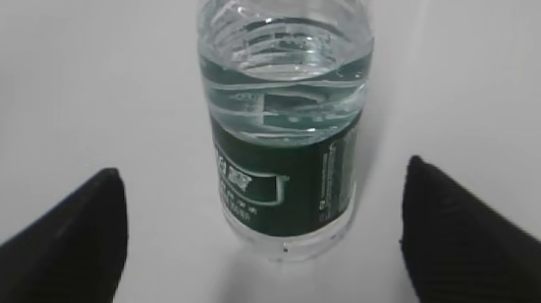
How much up or down, in gripper terms, separates the jaws' aim from the bottle at <289, 57>? Give it in millimetres. Use signs: + is up.
+20
Exercise: find the lateral displacement from the fingertips to the bottle at <289, 57>. Give it in millimetres. Positive means right.
+8
